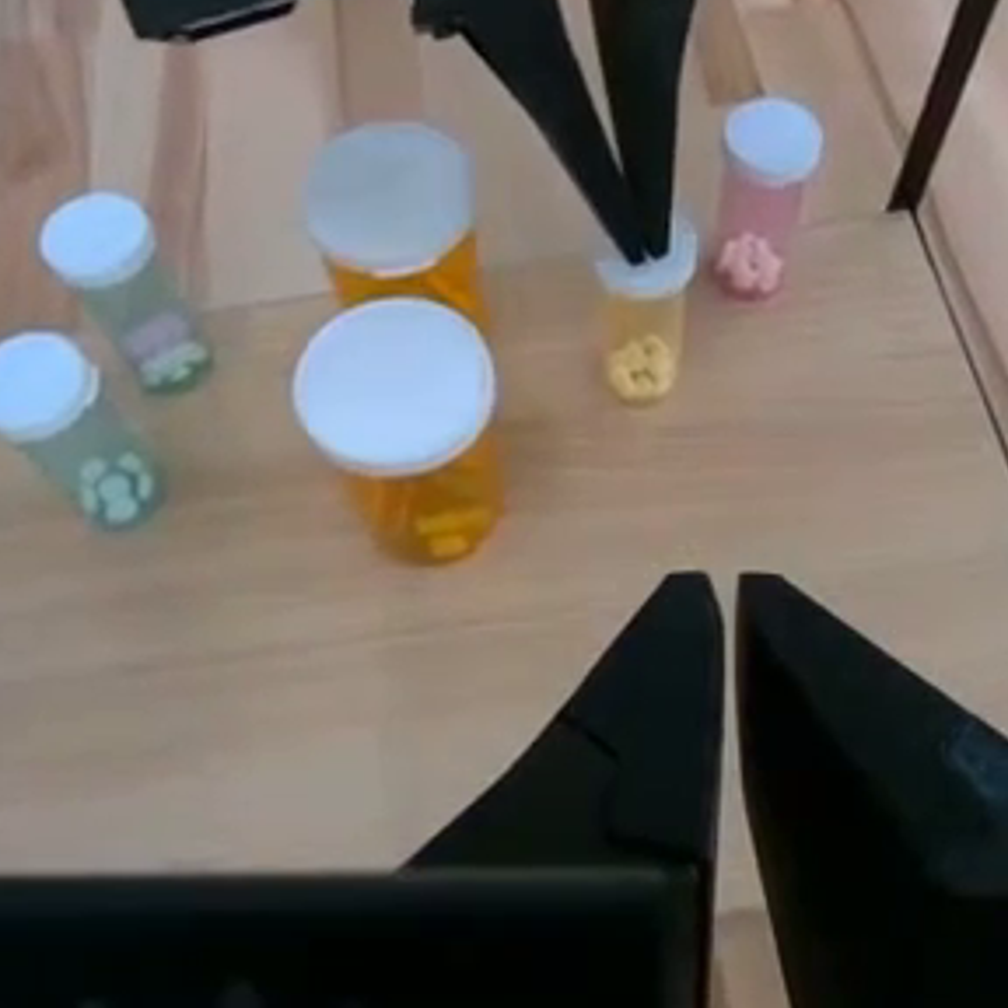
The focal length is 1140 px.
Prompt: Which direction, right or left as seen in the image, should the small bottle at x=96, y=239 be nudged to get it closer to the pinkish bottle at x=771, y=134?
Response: right

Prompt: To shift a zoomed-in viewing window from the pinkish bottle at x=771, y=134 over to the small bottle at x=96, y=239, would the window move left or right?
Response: left

